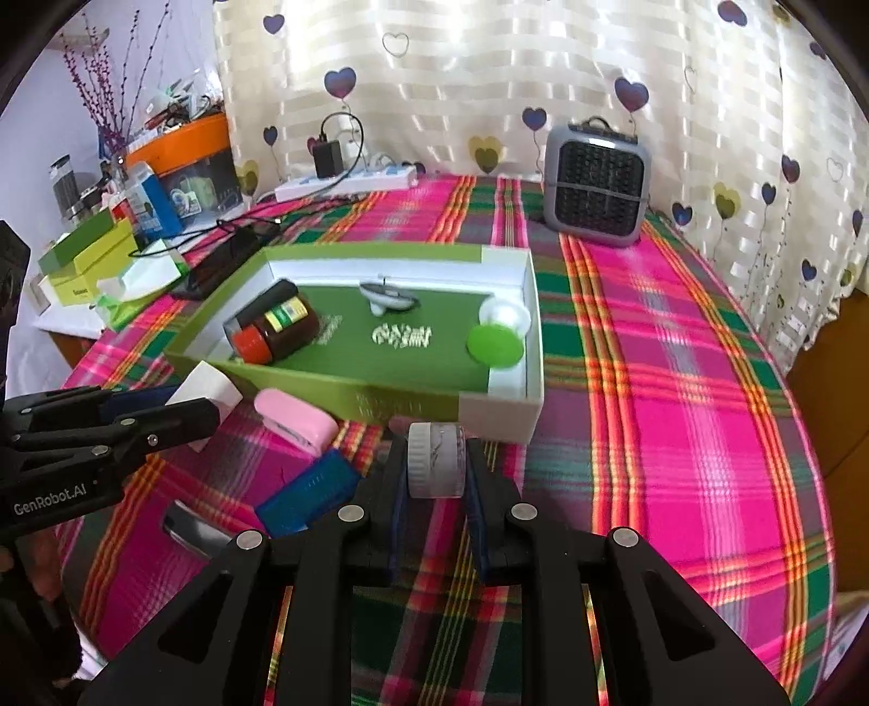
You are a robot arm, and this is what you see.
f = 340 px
Would the grey fan heater located at (598, 185) have to move leftward in the picture to reach its centre? Answer in JSON. -> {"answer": "yes"}
Suppose a caption reads 'the grey fan heater located at (598, 185) appears on the right side of the pink stapler located at (296, 421)'. Is the caption in error? Answer in JSON. -> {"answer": "no"}
Were both items moved onto the same ray from the camera without changing their distances, which would be the occluded one, the grey fan heater located at (598, 185) or the pink stapler located at (296, 421)? Answer in JSON. -> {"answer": "the grey fan heater"}
If someone wrongly assumed the grey fan heater located at (598, 185) and the pink stapler located at (296, 421) were equally far from the camera, would they overestimate or underestimate how big the pink stapler located at (296, 421) is compared with the grey fan heater located at (598, 185)? Answer in JSON. -> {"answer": "overestimate"}
